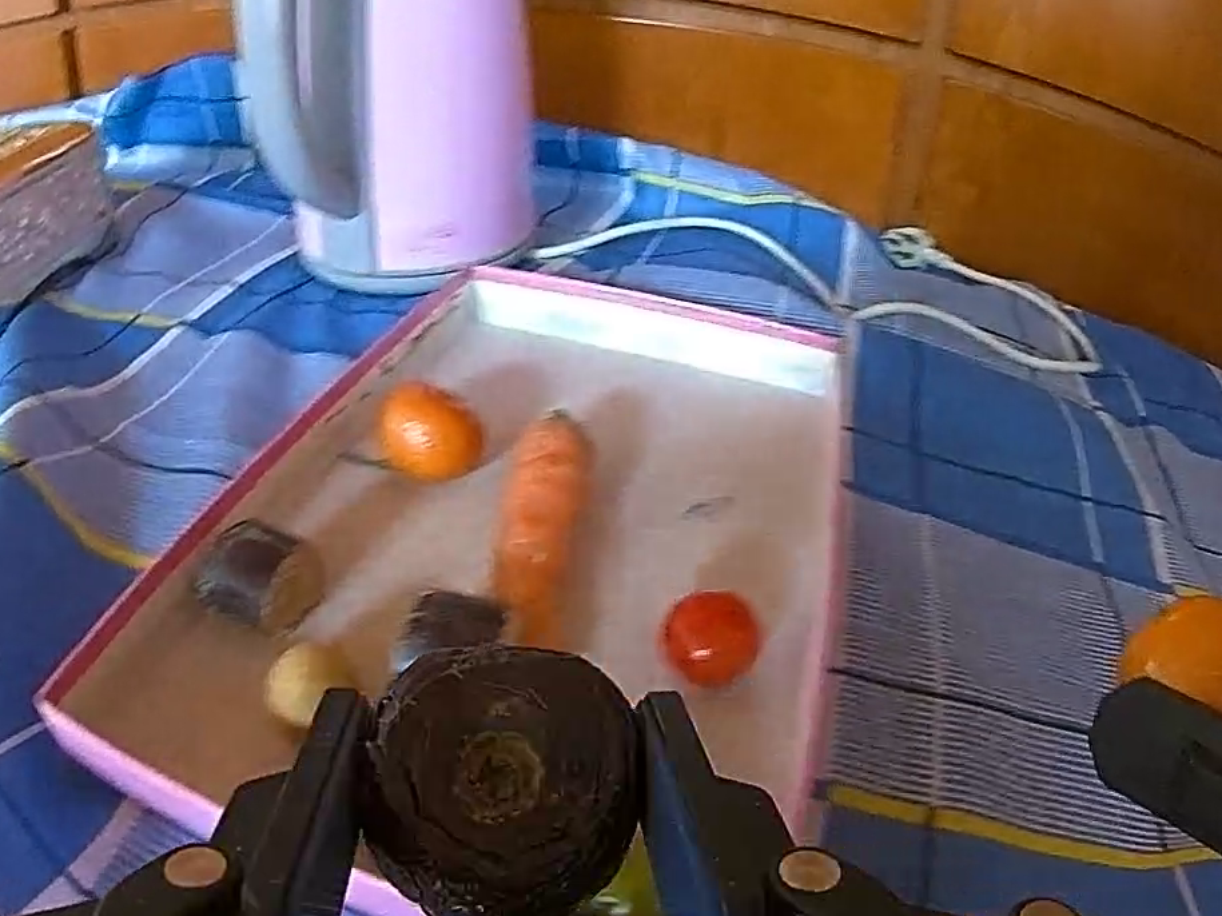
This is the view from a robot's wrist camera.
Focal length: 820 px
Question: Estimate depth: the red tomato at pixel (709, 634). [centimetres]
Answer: 22.2 centimetres

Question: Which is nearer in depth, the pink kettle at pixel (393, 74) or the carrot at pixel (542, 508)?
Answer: the carrot

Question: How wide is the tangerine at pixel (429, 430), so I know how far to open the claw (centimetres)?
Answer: 4.1 centimetres

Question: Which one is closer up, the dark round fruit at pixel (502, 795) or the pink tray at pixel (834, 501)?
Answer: the dark round fruit

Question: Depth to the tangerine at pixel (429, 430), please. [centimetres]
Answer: 28.7 centimetres

